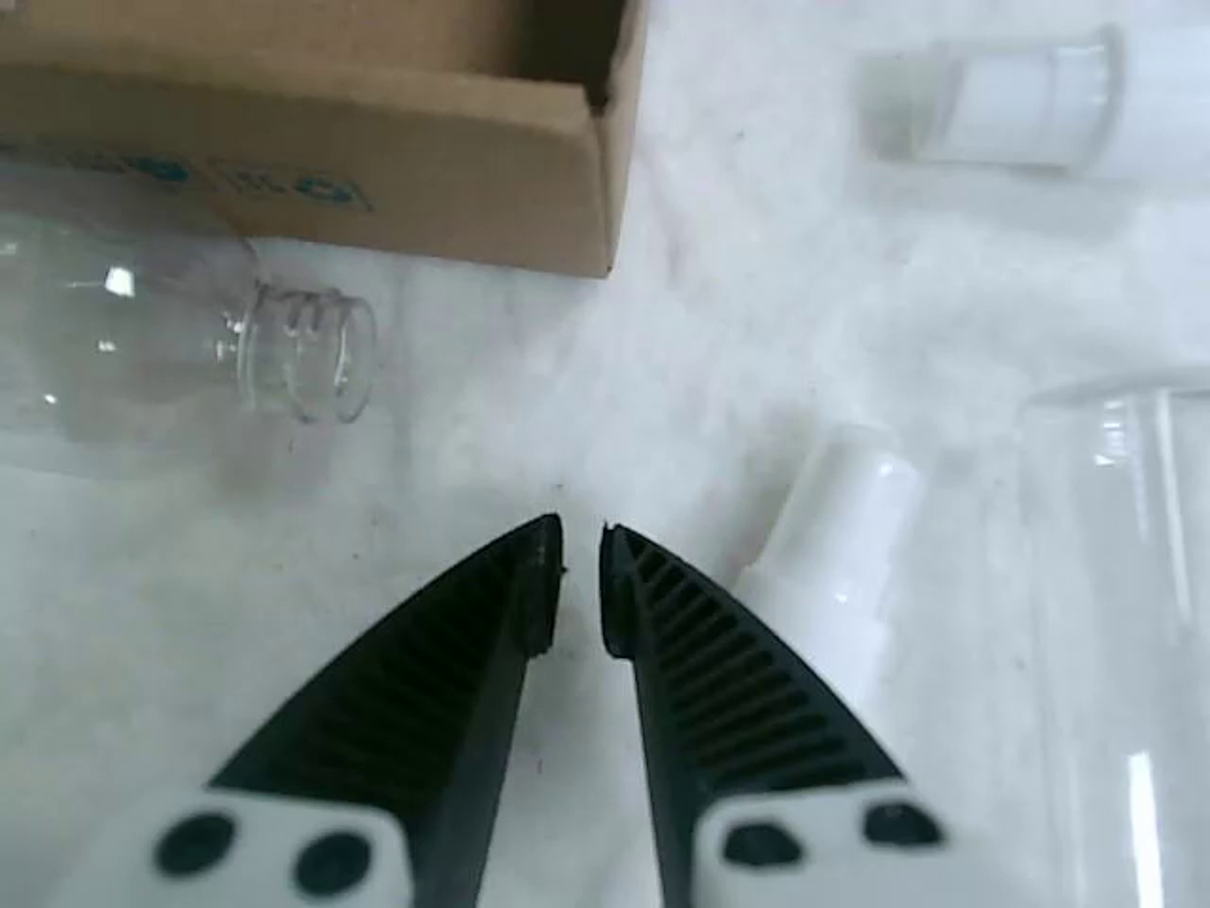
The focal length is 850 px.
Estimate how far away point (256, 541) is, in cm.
15.1
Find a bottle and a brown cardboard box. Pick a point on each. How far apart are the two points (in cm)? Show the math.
Bottle: at (1106, 104), depth ≈ 14.3 cm
Brown cardboard box: at (439, 127), depth ≈ 10.2 cm
Gap across the image ≈ 10.5 cm
Depth gap = 14.3 − 10.2 = 4.1 cm
Straight-line distance = √(gap across the image² + depth gap²) = √(10.5² + 4.1²) = 11.3 cm
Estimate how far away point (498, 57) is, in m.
0.16
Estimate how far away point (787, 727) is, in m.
0.09
